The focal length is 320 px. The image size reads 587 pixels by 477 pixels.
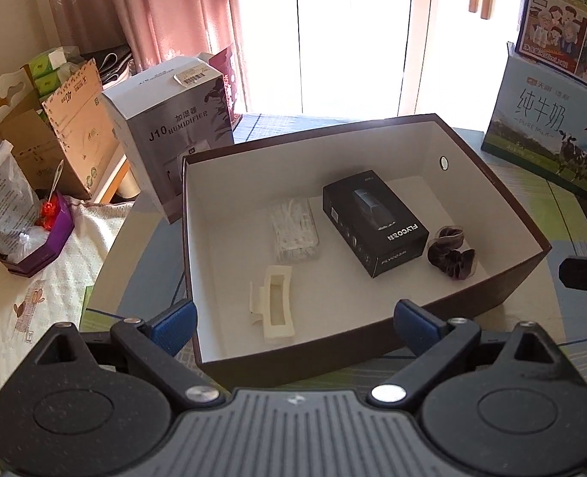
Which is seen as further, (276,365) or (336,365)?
(336,365)

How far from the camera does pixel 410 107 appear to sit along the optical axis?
158.2 cm

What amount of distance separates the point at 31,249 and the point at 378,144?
94.8 centimetres

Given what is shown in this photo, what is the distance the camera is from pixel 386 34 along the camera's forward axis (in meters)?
1.300

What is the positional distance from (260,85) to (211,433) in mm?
1691

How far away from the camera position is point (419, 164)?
0.457m

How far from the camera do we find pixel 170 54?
1236mm

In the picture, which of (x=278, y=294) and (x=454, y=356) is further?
(x=278, y=294)

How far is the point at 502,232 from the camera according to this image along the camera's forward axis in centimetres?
31.7

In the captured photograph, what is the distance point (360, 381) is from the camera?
304mm

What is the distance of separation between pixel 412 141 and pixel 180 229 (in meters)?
0.353

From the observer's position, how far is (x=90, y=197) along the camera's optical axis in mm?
973

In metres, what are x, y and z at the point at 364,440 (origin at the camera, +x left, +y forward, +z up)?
(-0.013, 0.048, -0.037)

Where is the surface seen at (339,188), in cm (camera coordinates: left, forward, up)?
(-5.9, 40.6, 6.4)

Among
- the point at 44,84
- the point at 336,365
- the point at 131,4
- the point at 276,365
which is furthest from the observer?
the point at 131,4

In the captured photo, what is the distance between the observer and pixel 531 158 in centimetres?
46.1

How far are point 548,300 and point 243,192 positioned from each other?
17.61 inches

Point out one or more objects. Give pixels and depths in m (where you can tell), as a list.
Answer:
- matte black carton (374, 227): 0.365 m
- brown cardboard box (516, 213): 0.288 m
- clear packet (294, 231)
